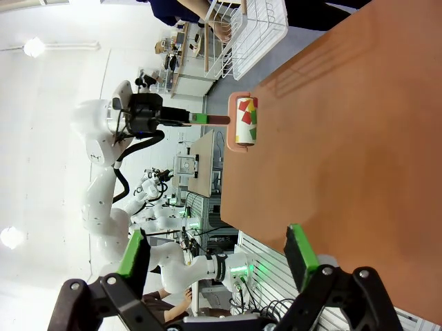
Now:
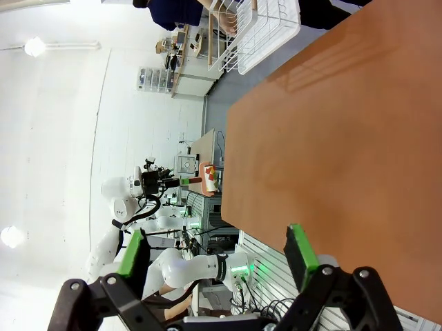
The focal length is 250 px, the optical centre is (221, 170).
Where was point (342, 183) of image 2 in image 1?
[341, 183]
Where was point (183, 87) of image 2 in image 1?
[182, 87]
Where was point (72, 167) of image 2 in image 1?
[71, 167]
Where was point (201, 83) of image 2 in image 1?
[200, 83]
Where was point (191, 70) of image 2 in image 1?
[190, 71]
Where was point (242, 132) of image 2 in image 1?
hidden
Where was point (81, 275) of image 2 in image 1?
[81, 275]
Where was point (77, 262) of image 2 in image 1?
[76, 262]
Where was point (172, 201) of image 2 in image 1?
[171, 201]
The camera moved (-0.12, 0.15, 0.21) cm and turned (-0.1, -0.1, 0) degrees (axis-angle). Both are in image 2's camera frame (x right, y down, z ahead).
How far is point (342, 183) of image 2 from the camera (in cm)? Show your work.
Same point in image 1: (341, 183)
Lens distortion: too large to triangulate
Depth ~ 49.4 cm
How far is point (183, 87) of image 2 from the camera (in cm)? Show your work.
Same point in image 1: (182, 87)
Lens distortion: small
With the camera's turn undone = (182, 87) rotated by (0.1, 0.1, 0) degrees = (182, 87)
Disparity in x = 182 - 183 = -1 px, too small to triangulate
Depth ~ 395.2 cm
